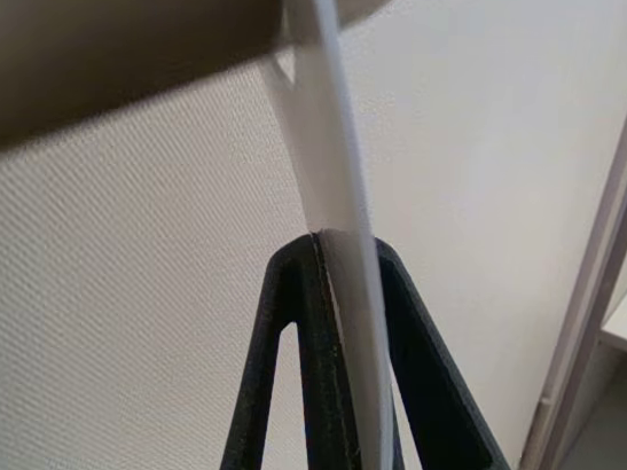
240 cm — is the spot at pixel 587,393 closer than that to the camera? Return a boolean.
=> True
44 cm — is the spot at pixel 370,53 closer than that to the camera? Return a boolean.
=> True
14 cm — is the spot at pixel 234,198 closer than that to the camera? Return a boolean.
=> False
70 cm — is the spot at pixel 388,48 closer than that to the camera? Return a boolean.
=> True
